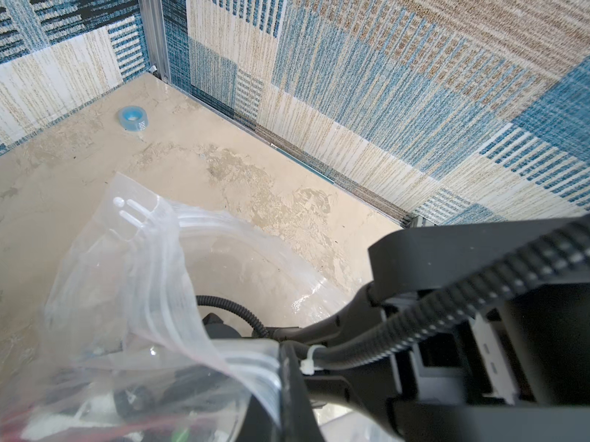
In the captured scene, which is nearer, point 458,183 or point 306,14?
point 306,14

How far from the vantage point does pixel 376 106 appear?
0.460m

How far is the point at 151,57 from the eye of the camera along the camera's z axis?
580 mm

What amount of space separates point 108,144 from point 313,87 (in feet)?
1.355

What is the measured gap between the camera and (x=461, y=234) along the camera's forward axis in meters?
0.083

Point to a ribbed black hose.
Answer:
(535, 264)

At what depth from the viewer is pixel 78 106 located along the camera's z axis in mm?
480

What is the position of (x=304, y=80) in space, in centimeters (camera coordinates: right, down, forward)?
(1.7, -26.3, 48.8)

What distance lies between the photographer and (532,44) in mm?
326

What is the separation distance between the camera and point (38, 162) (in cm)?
39.9

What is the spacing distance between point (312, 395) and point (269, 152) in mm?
502

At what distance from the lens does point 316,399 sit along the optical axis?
12.1cm

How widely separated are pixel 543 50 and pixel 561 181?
20.9 cm

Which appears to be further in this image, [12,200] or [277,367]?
[12,200]

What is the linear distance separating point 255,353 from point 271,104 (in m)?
0.558

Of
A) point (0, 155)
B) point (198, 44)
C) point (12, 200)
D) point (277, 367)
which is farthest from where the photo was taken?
point (198, 44)

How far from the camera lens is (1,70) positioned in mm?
347

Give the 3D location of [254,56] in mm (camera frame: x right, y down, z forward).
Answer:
(-86, -319, 500)
